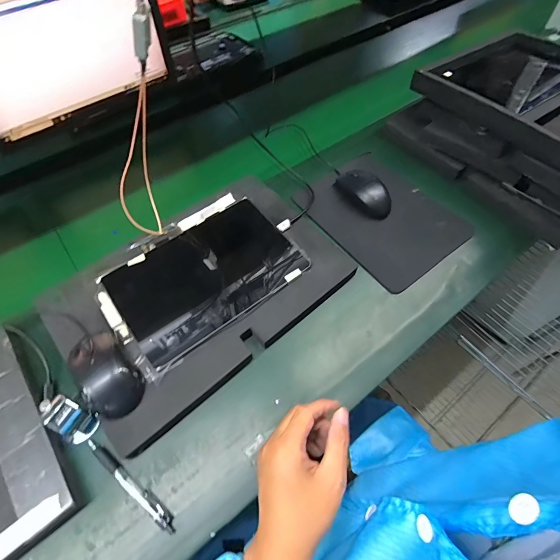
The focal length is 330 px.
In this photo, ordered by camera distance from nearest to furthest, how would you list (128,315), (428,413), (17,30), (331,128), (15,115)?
(17,30) < (15,115) < (128,315) < (428,413) < (331,128)

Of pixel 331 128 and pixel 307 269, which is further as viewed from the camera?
pixel 331 128

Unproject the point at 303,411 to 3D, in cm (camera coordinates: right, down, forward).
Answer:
(2.3, 12.8, 32.1)

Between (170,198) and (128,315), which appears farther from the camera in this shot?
(170,198)

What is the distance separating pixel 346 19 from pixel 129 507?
4.698 ft

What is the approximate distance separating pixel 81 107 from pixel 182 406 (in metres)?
0.595

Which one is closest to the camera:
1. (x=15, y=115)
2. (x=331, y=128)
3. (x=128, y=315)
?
(x=15, y=115)

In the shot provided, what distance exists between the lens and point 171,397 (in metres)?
0.398

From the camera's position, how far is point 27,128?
58.7 centimetres

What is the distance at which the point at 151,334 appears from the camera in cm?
81.6

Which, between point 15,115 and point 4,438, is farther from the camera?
point 15,115

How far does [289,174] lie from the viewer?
602 mm

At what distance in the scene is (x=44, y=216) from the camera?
2.331 ft

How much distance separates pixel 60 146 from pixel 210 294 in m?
0.444

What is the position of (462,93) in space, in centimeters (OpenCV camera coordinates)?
(31.0, -31.6, 56.0)

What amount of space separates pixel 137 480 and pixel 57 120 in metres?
0.632

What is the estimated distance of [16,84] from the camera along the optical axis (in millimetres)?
541

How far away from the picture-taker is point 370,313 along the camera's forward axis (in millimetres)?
482

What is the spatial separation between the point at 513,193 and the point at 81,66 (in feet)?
2.594

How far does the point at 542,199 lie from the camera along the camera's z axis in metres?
0.532

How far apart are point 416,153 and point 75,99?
0.656 meters

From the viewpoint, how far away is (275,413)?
0.416m

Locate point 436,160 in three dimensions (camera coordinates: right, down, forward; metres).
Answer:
(0.300, -0.228, 0.631)
